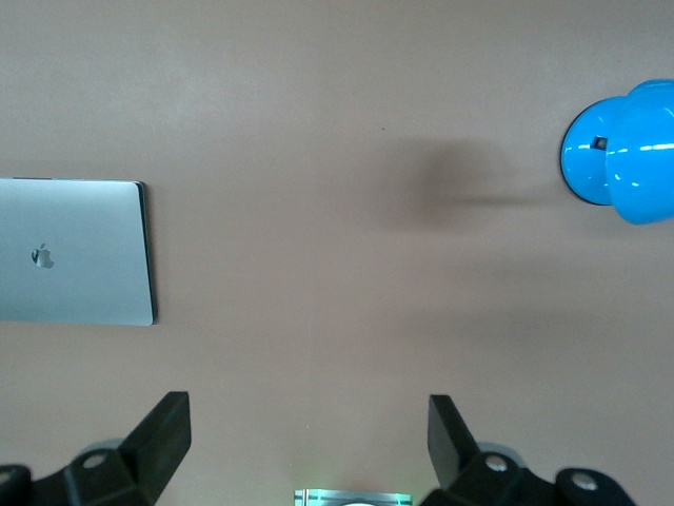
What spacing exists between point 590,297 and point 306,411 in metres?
0.461

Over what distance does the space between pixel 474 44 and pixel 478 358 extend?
441 millimetres

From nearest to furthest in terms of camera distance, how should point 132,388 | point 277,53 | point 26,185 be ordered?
point 277,53 < point 26,185 < point 132,388

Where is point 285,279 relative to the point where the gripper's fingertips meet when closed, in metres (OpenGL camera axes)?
(-0.067, 0.023, -0.430)

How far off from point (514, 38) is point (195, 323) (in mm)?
589

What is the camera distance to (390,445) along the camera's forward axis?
2.148 ft

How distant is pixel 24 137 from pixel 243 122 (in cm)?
30.3

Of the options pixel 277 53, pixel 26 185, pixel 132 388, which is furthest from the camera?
pixel 132 388

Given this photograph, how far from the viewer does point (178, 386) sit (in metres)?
0.636

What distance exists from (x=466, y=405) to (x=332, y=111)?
1.588 feet

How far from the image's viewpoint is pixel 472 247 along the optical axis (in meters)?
0.579

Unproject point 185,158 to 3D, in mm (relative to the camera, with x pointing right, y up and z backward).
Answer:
(-210, 131, -556)

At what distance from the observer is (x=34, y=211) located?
56.7 cm

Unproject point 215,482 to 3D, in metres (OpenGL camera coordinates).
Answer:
(-0.208, -0.380, -0.676)

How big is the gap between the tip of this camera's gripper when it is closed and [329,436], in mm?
542

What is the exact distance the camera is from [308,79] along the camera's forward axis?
53.2cm

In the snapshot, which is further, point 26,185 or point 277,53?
point 26,185

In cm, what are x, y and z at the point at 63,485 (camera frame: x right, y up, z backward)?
(-6.7, -5.6, -9.8)

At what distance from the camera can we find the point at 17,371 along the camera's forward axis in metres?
0.633

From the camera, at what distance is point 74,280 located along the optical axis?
58.9 cm

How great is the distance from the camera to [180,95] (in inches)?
21.18

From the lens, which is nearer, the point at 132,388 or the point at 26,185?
the point at 26,185

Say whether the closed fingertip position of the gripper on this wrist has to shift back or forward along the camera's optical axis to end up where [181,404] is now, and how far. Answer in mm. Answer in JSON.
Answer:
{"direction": "back", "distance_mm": 22}

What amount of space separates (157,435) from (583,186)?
58.8cm

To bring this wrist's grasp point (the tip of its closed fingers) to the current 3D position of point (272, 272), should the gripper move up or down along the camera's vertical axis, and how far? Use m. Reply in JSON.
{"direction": "up", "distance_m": 0.034}

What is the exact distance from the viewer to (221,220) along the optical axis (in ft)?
1.886

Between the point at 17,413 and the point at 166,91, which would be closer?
the point at 166,91
